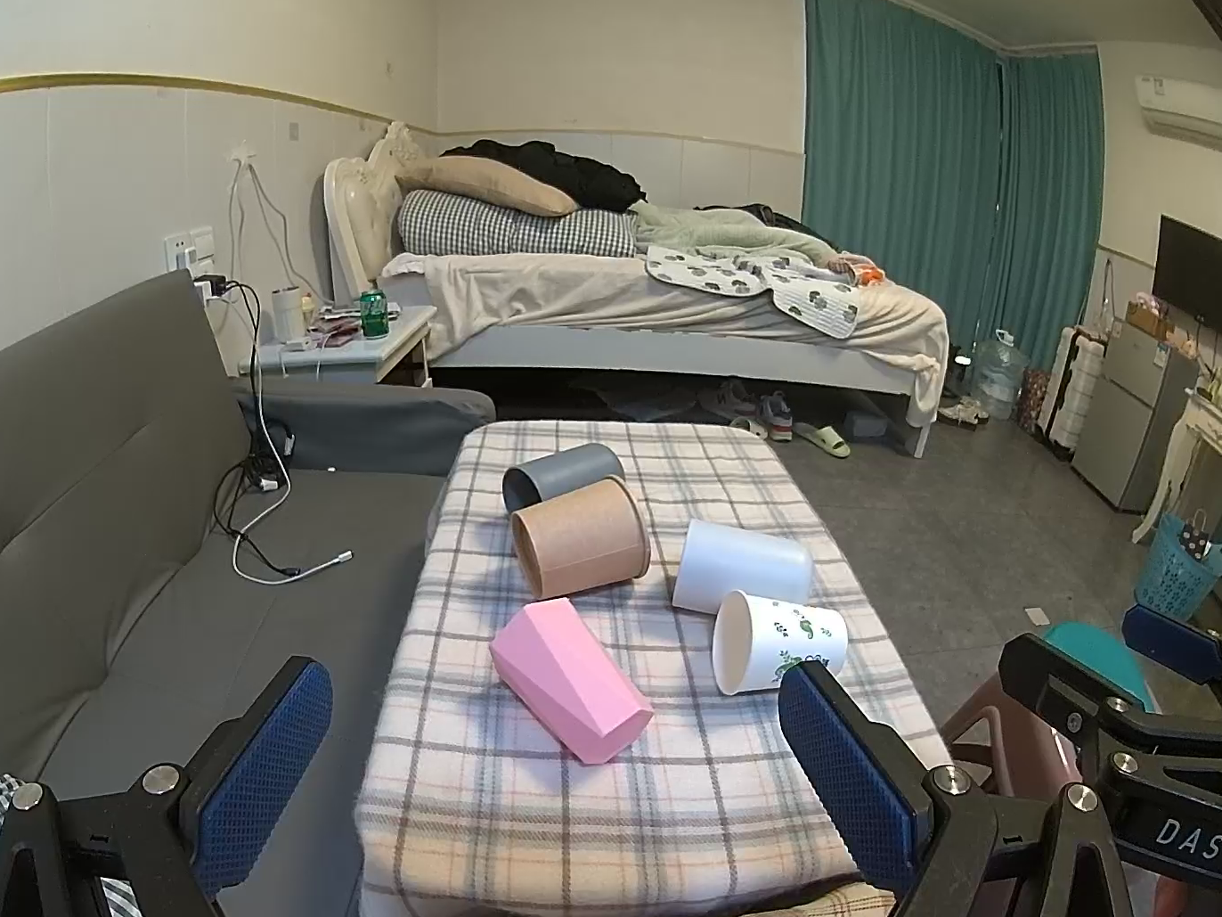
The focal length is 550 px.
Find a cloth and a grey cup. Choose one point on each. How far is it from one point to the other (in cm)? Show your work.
Cloth: at (596, 184), depth: about 171.4 cm
Grey cup: at (556, 474), depth: about 48.5 cm
Offset in the image plane: about 113.7 cm
Depth offset = 171.4 - 48.5 = 122.9 cm
Distance = sqrt(offset in the image plane^2 + depth offset^2) = sqrt(113.7^2 + 122.9^2) = 167.4 cm
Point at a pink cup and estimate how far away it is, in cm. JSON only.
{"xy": [546, 651], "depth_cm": 32.1}
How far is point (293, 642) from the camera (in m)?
0.657
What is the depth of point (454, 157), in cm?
175.9
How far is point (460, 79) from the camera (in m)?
2.388
